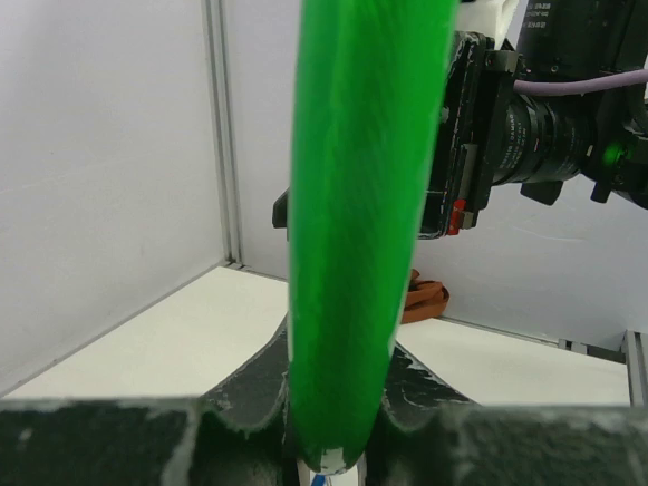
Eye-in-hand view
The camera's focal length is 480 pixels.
**Question:** How far off is pixel (559, 290) from whoever took this picture?
**Answer:** Approx. 74.4 cm.

**Question:** Is pixel (616, 26) at a shallower depth than pixel (224, 39)?
**Answer:** Yes.

**Question:** How far does pixel (434, 392) lie from the point of view of this shot?
**Answer:** Approx. 7.8 cm.

**Question:** Is pixel (189, 279) or is pixel (156, 338) the farther one from the camera?
**Answer:** Pixel (189, 279).

**Question:** Length of the straight line joining pixel (264, 42) and pixel (559, 290)?
**Answer:** Approx. 63.3 cm.

**Question:** Depth to pixel (264, 42), please.
**Answer:** Approx. 82.5 cm.

**Question:** From pixel (189, 279), how far is pixel (434, 392)?
**Answer:** Approx. 89.1 cm.

**Question:** What's the distance between pixel (224, 39) and pixel (616, 26)?
**Answer:** Approx. 72.2 cm.

